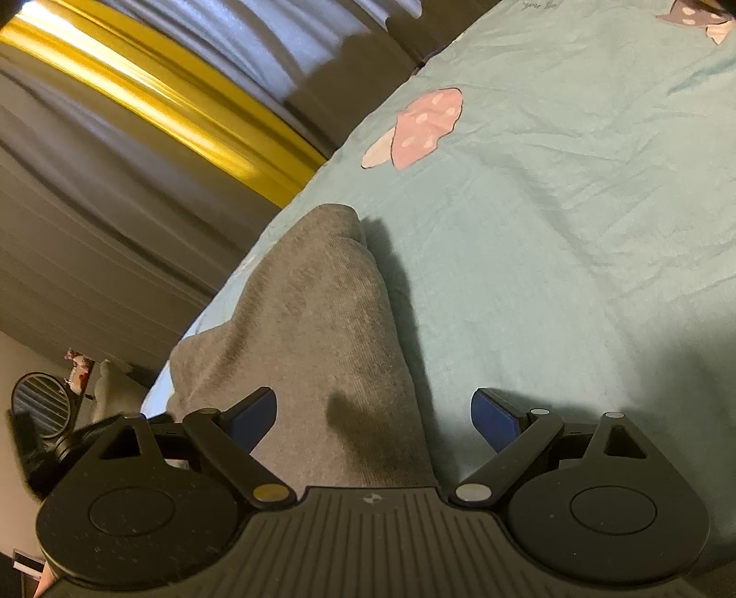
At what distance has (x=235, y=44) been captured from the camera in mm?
799

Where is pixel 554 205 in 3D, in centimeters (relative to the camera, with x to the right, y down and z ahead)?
(10.1, -6.1, 16.6)

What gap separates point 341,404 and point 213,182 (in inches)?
46.71

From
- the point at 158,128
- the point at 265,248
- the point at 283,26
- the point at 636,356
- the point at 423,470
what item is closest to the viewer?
the point at 636,356

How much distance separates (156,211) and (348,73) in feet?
2.751

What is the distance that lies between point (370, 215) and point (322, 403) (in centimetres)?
19.5

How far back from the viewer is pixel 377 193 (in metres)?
0.321

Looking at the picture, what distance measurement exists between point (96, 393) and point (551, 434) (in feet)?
5.671

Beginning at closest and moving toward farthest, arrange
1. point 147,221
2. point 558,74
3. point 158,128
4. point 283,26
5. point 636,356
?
point 636,356 < point 558,74 < point 283,26 < point 158,128 < point 147,221

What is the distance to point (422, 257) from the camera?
23.1 centimetres

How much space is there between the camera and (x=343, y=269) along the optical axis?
0.225 meters

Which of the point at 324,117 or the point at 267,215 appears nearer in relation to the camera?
the point at 324,117

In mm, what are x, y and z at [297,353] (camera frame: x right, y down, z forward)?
(-51, 26, 221)

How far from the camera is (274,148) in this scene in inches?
39.89

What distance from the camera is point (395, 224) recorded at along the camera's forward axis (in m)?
0.274

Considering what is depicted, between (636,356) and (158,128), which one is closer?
(636,356)

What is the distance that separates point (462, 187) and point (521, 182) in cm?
5.1

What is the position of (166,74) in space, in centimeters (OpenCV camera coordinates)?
(-65.9, -75.8, 72.5)

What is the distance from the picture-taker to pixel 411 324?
21.1 cm

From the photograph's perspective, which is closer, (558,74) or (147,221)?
(558,74)

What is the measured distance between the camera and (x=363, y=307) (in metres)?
0.206

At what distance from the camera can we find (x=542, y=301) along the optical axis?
0.151 m

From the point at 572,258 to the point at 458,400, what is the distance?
9.1cm
